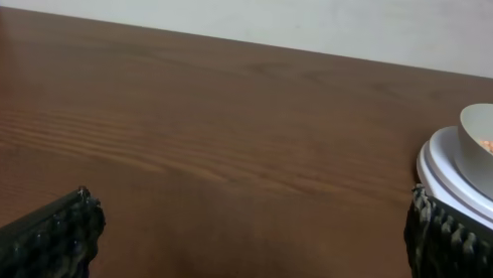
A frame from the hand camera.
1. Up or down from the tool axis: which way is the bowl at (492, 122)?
Down.
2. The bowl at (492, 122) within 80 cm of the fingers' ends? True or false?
True.
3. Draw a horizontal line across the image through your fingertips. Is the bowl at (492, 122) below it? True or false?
False.
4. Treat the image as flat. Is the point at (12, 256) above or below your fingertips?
Below.
